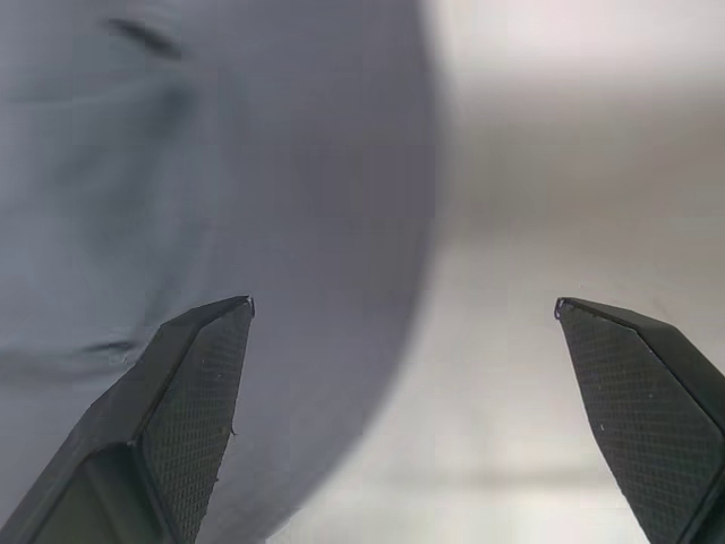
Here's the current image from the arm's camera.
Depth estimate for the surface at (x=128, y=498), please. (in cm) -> Maybe 5.7cm.
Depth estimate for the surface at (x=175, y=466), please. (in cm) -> Maybe 6.4cm.
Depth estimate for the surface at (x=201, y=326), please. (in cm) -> Maybe 7.6cm.
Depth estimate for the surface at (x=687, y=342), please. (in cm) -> Maybe 7.3cm.
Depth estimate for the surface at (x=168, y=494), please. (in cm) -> Maybe 6.2cm.
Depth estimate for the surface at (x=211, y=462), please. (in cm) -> Maybe 7.6cm.
